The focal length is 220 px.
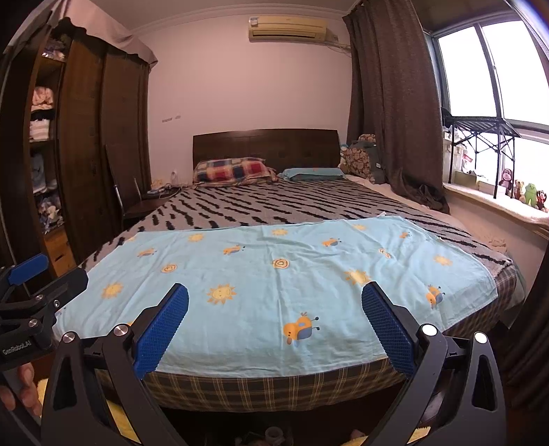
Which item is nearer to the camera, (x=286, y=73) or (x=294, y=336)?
(x=294, y=336)

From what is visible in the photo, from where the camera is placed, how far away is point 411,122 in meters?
1.112

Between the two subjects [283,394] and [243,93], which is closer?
[283,394]

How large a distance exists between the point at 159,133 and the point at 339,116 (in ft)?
6.322

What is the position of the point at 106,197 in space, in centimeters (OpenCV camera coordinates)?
(-132.6, -20.9, 131.2)

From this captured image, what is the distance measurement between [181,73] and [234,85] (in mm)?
619

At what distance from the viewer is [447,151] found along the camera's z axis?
3.432ft

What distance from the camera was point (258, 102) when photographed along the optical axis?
1928 millimetres

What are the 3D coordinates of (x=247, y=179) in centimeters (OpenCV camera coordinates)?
(-21.5, -34.9, 169.5)

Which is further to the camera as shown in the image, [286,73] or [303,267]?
[286,73]

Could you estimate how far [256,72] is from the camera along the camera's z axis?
182.3cm

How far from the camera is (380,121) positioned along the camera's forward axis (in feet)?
4.783

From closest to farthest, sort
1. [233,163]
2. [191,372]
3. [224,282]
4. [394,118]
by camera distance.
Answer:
[191,372], [224,282], [394,118], [233,163]

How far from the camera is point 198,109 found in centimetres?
189.1

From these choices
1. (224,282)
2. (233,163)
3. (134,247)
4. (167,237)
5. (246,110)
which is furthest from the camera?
(246,110)

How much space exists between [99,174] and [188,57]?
5.076 feet

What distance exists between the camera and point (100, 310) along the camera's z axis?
0.326 meters

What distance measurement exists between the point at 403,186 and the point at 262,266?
3.975 ft

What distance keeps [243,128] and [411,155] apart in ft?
5.099

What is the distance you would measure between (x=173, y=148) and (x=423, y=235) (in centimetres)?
223.7

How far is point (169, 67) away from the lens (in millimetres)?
1690

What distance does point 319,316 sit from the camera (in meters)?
0.331

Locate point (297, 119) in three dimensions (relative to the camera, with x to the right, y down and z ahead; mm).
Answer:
(232, -1060, 2010)
